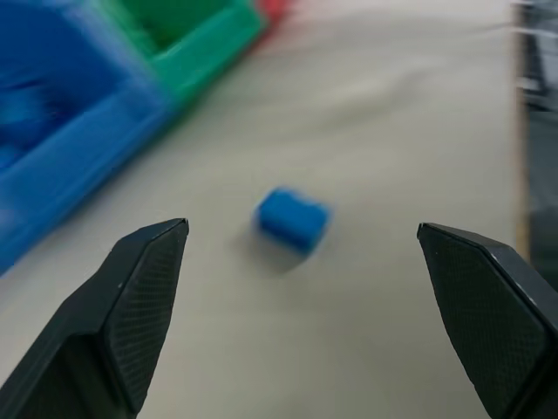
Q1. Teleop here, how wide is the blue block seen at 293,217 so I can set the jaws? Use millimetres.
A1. Probably around 34 mm.

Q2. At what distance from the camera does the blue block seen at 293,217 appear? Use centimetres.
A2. It's 16.5 cm away.

